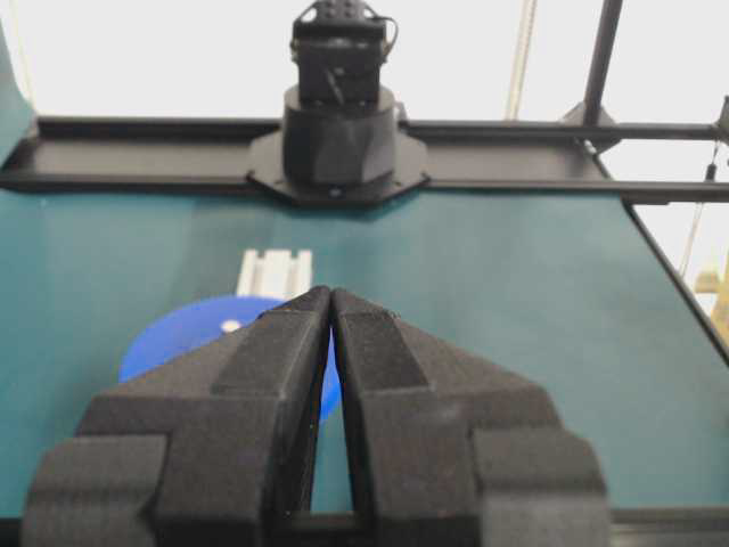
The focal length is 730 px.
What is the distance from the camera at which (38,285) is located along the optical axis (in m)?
0.687

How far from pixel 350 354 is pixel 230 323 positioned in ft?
1.506

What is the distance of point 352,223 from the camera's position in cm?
79.4

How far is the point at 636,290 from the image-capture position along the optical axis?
69.0 centimetres

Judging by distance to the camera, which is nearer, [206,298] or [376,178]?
[206,298]

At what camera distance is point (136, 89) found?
1371mm

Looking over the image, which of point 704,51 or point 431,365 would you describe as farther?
point 704,51

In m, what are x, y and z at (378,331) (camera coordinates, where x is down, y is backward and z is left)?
(0.011, -0.125, -0.005)

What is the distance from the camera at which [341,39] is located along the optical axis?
768 millimetres

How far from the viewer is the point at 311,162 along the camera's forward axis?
822 millimetres

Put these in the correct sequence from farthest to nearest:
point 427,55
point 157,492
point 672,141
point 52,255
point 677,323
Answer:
point 427,55, point 672,141, point 52,255, point 677,323, point 157,492

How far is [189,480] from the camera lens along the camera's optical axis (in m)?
0.086

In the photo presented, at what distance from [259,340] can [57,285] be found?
62.5 centimetres

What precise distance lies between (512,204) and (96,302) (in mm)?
466

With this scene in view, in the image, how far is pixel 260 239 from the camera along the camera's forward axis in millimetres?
765

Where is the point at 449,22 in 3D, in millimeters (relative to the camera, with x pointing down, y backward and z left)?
(-449, -1319, -179)

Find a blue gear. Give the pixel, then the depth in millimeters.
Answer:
(187, 337), 546 millimeters

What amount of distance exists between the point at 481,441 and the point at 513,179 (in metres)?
0.819
